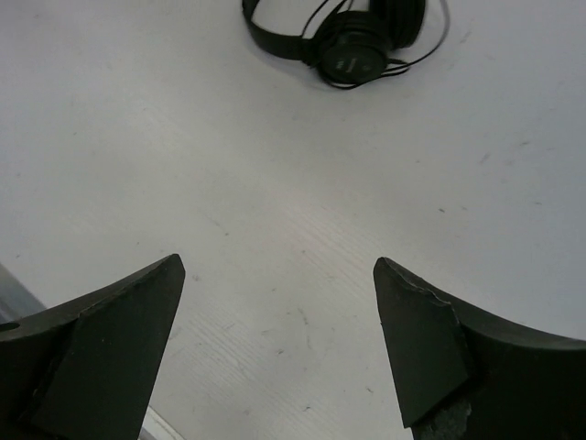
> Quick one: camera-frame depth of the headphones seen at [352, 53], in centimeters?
The headphones seen at [352, 53] sits about 31.6 cm away.
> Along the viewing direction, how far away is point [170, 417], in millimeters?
The depth is 303 mm.
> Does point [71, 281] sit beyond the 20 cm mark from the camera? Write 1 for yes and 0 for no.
1
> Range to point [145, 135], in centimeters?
Estimated at 35.2 cm.
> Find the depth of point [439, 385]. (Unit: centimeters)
Somewhere near 8.9 cm.
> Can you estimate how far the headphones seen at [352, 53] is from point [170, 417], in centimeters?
It's about 35.3 cm.
